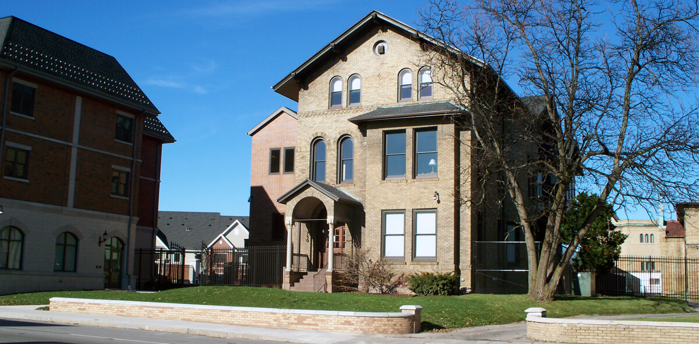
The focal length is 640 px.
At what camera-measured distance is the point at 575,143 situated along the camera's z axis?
22203mm

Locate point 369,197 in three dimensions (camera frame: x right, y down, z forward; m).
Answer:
(0.82, 1.06, 26.69)

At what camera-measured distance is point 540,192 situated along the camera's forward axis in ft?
110

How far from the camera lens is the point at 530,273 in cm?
2298

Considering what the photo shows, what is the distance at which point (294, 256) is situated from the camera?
27.4m

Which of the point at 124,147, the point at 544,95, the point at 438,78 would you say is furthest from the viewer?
the point at 124,147

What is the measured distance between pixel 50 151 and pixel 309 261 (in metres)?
12.6

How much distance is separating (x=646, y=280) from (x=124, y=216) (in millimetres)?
39334

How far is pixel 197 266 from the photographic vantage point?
4644 cm

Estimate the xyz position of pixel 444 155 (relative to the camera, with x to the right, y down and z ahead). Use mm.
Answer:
(3816, -642, 25531)

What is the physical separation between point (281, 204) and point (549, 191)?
13473mm

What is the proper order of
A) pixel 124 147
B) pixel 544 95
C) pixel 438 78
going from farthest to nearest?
pixel 124 147 > pixel 438 78 > pixel 544 95

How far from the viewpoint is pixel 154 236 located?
128ft

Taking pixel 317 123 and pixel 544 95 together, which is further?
pixel 317 123

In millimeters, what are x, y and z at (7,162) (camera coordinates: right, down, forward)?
(-14249, -376, 26531)

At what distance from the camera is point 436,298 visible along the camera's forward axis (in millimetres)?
22359

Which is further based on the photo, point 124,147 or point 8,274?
point 124,147

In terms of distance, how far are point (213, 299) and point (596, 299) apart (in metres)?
14.0

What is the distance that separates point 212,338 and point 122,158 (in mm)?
19538

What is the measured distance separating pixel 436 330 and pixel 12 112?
20523 millimetres

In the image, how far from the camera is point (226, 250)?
28.1m

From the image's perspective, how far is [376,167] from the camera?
87.4 feet
